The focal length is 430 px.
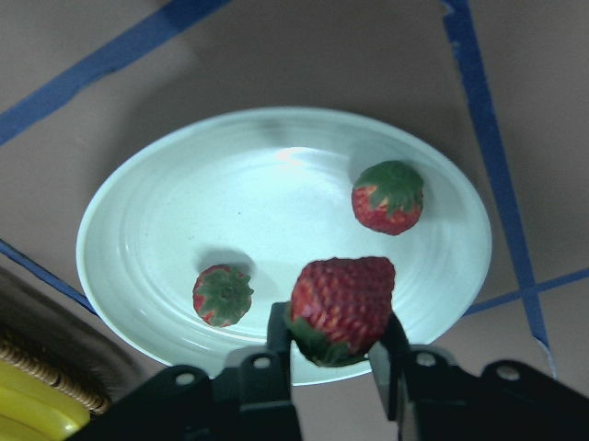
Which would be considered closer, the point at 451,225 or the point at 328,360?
the point at 328,360

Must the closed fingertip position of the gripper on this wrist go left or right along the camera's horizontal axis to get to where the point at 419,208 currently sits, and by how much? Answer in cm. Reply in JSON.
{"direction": "right", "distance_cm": 3.7}

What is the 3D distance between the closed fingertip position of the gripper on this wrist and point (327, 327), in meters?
0.030

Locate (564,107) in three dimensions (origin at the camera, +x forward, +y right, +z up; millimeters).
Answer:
(182, 112, 47)

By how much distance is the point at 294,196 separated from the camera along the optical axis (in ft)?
0.653

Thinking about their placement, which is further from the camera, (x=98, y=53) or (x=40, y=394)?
(x=40, y=394)

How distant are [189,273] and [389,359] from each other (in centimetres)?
13.9

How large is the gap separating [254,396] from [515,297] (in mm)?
236

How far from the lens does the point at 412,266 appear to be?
0.234 m

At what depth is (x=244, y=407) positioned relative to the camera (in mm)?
86

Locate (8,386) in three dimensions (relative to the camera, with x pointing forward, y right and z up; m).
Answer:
(0.243, -0.166, -0.095)

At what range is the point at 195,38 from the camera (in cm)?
15.4

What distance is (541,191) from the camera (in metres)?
0.215

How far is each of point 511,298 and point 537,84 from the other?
152 mm

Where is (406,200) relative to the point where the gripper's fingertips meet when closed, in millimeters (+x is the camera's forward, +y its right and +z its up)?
(14, 31, 46)

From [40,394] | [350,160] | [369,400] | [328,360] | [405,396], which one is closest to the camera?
[405,396]

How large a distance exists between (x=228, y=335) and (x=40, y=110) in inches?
6.34

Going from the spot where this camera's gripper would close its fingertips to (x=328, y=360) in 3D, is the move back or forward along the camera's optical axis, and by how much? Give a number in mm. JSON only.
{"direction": "back", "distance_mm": 25}

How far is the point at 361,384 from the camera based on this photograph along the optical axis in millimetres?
345

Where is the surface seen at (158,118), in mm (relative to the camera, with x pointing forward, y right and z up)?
(174, -58, 41)

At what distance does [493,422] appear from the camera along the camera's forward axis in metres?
0.098

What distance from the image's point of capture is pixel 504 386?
99mm

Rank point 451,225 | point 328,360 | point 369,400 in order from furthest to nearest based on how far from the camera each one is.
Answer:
point 369,400 → point 451,225 → point 328,360

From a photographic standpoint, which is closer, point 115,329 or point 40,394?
point 115,329

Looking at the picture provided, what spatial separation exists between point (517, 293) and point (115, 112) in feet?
0.822

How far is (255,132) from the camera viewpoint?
0.165 m

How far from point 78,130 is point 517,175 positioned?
19.8cm
